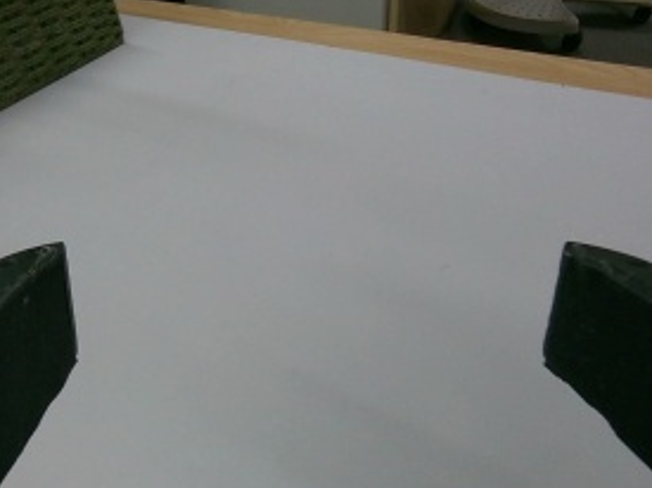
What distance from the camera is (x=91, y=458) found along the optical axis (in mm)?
206

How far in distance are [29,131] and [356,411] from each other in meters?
0.35

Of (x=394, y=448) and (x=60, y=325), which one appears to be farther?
(x=394, y=448)

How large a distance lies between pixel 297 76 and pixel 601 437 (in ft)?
1.13

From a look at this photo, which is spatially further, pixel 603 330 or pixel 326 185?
pixel 326 185

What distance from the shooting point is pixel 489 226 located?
0.30 m

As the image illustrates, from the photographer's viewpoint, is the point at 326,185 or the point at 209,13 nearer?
the point at 326,185

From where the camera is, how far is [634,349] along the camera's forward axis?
82 millimetres

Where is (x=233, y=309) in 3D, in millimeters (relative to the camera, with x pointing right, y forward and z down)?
(-48, 262, 33)

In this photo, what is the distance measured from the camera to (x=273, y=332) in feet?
0.82

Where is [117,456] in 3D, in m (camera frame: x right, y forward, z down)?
(-0.087, 0.207, 0.088)

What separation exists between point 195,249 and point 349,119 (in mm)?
164

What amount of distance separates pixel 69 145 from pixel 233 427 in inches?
10.95

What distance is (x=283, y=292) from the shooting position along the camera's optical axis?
0.883ft

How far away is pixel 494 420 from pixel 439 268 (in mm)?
85

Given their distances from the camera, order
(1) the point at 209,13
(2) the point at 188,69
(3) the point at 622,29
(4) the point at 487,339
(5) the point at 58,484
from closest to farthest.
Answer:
(5) the point at 58,484
(4) the point at 487,339
(2) the point at 188,69
(1) the point at 209,13
(3) the point at 622,29

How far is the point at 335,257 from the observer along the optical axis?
11.30 inches

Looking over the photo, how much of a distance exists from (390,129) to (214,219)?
0.15 metres

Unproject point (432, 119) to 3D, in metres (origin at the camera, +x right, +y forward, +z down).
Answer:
(0.076, 0.383, -0.090)

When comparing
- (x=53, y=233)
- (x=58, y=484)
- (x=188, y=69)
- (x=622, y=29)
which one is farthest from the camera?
(x=622, y=29)

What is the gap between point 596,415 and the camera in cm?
21.9

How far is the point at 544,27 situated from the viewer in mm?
1720

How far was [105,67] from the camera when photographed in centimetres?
48.3
